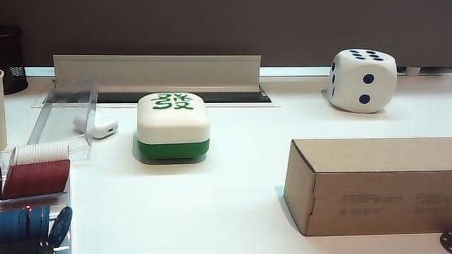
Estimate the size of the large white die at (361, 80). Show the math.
True span ≈ 10.4 cm
Endpoints: (359, 112), (365, 49)
Span in the image = √((365 - 359)² + (112 - 49)²) = 63 px
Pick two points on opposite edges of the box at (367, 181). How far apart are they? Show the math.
True span ≈ 8.9 cm
Endpoints: (367, 138), (369, 233)
Span in the image = √((369 - 367)² + (233 - 138)²) = 95 px
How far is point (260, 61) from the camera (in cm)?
76.4
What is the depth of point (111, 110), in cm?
62.5
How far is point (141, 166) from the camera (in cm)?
47.1
